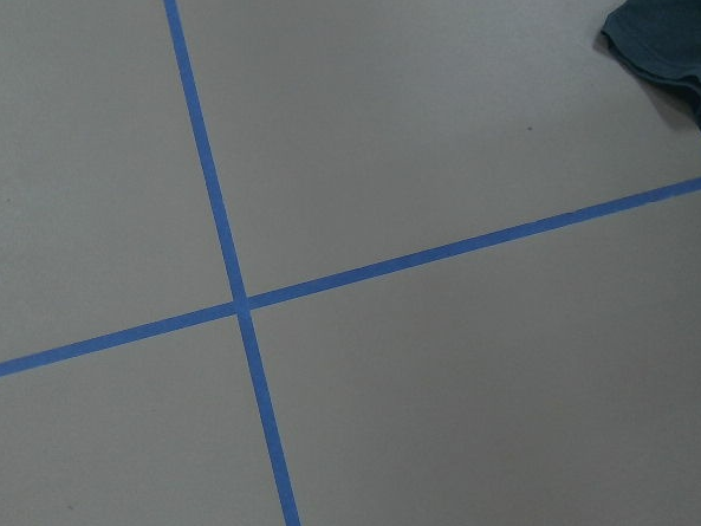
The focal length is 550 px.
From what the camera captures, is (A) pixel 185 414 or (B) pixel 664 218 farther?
(B) pixel 664 218

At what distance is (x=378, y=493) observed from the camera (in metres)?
0.390

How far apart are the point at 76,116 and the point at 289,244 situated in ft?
0.662

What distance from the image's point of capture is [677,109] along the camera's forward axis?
45.4 centimetres

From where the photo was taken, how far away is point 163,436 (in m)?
0.395

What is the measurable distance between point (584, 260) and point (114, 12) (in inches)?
17.14

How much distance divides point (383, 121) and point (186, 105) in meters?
0.160

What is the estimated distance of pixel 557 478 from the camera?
394 millimetres

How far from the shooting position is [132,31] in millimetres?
460

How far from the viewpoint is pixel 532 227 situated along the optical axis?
1.416 ft

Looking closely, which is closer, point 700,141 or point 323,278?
point 323,278

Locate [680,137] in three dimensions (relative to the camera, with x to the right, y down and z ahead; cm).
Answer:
(27.1, -10.3, 44.9)

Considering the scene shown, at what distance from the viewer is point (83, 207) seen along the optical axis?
428 mm

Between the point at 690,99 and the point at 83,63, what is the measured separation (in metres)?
0.504

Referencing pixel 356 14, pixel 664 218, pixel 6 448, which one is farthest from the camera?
pixel 356 14

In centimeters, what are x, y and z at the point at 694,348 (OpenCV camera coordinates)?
(26.2, 6.5, 41.5)

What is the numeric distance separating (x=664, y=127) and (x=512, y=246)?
167mm

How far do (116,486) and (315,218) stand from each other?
0.789 ft

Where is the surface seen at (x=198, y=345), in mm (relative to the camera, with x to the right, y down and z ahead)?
(-113, 61, 408)

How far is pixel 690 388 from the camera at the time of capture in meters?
0.409

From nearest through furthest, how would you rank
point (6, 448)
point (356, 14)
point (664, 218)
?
point (6, 448) < point (664, 218) < point (356, 14)

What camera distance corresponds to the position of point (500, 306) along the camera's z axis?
1.374ft
